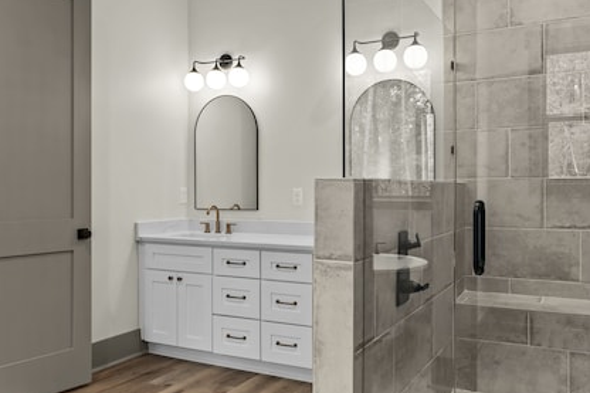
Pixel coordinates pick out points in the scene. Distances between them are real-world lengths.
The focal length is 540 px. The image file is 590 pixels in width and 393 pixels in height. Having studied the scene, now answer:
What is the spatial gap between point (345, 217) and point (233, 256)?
6.58 ft

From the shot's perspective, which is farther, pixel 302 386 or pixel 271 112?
pixel 271 112

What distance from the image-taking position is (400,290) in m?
1.62

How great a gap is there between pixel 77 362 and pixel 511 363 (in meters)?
2.42

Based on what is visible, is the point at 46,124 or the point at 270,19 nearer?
the point at 46,124

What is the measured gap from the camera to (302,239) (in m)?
3.54

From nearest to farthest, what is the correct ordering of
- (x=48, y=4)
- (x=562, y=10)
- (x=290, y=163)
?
(x=562, y=10) < (x=48, y=4) < (x=290, y=163)

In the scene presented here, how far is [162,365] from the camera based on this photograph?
3.55 m

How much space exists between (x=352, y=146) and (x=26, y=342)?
6.86 ft

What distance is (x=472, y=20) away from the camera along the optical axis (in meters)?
1.72

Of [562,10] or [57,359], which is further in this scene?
[57,359]

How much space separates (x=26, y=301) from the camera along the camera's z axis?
9.55 feet

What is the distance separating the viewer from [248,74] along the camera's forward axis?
3.91 meters

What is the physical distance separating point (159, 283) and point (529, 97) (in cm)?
278

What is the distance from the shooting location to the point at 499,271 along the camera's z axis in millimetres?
1698

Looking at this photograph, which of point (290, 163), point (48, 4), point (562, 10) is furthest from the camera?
point (290, 163)

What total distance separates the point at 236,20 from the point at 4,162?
1.92 meters

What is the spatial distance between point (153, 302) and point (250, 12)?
216 cm

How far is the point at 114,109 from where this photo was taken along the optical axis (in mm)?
3588

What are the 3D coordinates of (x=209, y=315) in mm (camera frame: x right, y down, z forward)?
(-534, 745, 3452)

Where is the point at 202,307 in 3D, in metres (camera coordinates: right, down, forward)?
(-0.58, 0.70, 3.48)

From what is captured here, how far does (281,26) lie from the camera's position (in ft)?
12.4

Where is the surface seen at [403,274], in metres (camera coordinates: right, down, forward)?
(0.33, 0.24, 1.64)
